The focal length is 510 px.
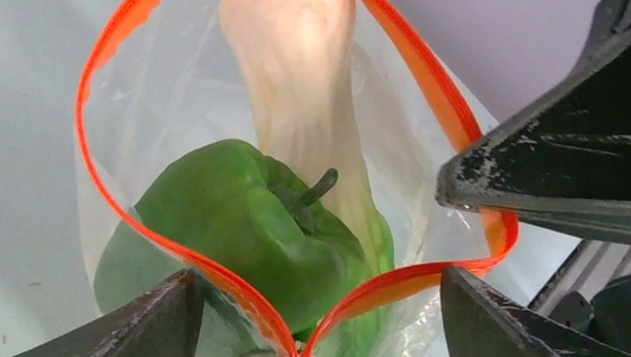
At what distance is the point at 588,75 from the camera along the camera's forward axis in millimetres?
163

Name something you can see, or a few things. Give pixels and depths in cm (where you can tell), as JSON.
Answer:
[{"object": "zipper", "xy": [82, 123]}, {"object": "food", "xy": [226, 224], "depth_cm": 15.5}, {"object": "long pale stalk", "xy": [297, 64], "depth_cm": 18.1}]

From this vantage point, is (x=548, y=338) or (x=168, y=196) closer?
(x=548, y=338)

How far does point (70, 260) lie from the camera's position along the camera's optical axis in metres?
0.343

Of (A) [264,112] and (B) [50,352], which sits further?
(A) [264,112]

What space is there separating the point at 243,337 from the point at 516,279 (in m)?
0.428

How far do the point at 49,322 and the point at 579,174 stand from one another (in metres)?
0.309

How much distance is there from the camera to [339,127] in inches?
7.26

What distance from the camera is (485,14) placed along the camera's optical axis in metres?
0.696

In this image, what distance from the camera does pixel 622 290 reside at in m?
0.373

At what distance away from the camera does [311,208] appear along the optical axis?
176mm

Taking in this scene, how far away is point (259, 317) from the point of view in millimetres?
137

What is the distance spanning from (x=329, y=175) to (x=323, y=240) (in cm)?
2.5

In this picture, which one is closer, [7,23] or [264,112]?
[264,112]

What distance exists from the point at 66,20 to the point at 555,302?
0.538 meters

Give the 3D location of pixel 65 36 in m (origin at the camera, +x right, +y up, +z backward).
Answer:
(-0.214, 0.122, -0.451)

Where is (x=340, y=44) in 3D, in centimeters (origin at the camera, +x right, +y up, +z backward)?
(0.9, 4.7, -18.5)

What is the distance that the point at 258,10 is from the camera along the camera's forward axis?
0.182 metres
